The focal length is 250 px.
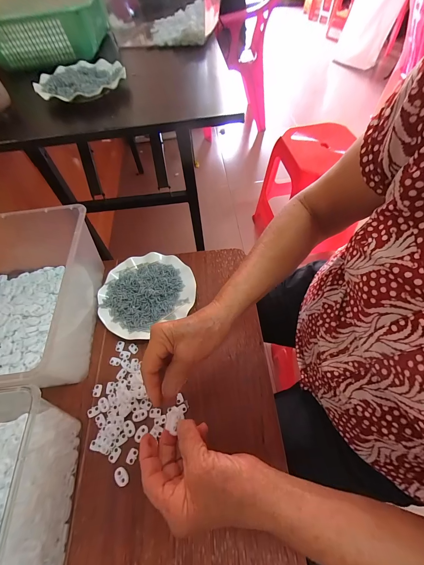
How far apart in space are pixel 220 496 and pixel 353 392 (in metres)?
0.176

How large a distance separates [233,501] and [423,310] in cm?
20.7

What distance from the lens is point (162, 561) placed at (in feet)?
0.979

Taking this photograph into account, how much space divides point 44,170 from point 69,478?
664mm

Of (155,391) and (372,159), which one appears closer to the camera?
(372,159)

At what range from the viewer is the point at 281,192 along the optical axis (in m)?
1.254

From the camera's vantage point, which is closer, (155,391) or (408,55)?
(155,391)

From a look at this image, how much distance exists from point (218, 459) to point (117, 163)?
1.609 meters

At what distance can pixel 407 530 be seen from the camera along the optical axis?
0.646ft

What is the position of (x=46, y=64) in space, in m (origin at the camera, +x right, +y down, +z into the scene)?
(-0.436, -0.575, 0.652)

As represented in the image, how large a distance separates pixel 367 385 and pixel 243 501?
168mm

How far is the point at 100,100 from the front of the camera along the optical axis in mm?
537

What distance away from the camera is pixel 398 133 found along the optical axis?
197mm

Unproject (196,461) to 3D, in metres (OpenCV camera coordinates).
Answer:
(-0.014, 0.156, 0.215)

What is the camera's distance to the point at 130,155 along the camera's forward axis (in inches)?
56.94

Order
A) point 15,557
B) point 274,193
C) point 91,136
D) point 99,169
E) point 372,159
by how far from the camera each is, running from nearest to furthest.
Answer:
point 372,159 < point 15,557 < point 91,136 < point 274,193 < point 99,169

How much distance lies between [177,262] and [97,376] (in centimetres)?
25.2

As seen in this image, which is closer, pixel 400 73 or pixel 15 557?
pixel 15 557

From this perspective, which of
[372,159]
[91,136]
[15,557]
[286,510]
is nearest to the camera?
[286,510]

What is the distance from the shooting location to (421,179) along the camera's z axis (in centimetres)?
17.9

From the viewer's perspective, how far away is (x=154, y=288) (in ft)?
1.544

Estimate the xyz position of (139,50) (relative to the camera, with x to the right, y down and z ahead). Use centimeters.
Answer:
(-20.0, -64.1, 68.4)

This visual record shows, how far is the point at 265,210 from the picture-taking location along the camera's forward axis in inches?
52.58
